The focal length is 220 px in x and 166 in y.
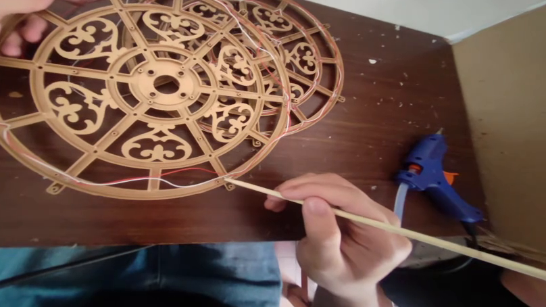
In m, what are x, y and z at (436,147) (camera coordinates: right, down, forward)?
(0.195, -0.016, 0.338)

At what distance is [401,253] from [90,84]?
0.957 feet

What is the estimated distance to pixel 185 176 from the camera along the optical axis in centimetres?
20.3

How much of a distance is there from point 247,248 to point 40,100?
383mm

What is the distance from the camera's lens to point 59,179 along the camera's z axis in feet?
0.444

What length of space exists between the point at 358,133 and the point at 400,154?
0.231 ft

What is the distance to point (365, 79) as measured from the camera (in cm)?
32.1

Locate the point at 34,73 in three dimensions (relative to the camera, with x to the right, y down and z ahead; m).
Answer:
(-0.178, -0.078, 0.116)

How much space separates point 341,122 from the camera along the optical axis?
0.965 ft

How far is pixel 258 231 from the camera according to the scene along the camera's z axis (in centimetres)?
30.5

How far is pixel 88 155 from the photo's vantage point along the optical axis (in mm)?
143

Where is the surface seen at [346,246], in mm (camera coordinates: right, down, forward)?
(46, 84, 188)

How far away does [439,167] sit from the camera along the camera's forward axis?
13.04 inches

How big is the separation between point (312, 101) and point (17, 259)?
463mm

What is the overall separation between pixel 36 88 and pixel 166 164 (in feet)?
0.419

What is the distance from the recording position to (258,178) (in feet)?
0.763

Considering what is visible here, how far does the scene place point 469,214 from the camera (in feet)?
1.132
